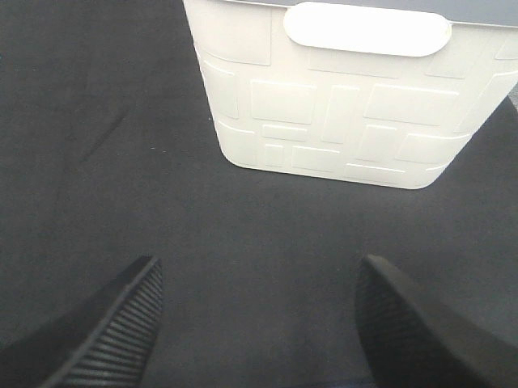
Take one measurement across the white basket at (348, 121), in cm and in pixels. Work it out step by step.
Physical span: about 20.8 cm
Edge pixels: (206, 94), (507, 94)
Apparent span = 507 - 206 = 301 px
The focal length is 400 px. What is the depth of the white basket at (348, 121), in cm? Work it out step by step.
Depth = focal length * physical span / apparent span = 400 * 20.8 / 301 = 27.6 cm
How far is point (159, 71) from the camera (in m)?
0.471
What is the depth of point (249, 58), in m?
0.263
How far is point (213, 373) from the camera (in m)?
0.295
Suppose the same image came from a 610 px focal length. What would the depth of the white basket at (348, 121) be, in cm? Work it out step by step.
Depth = focal length * physical span / apparent span = 610 * 20.8 / 301 = 42.2 cm
